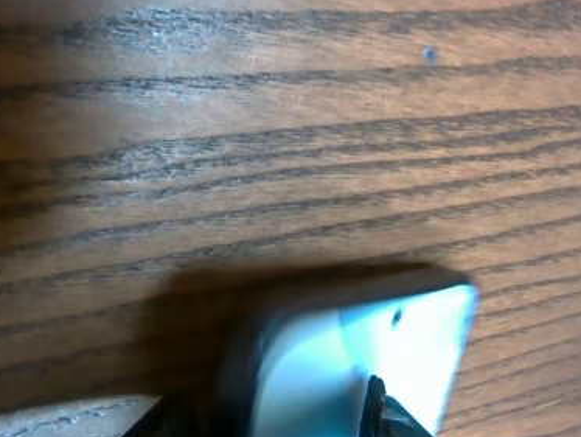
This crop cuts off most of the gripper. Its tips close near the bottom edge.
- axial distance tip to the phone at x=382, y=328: 13 millimetres
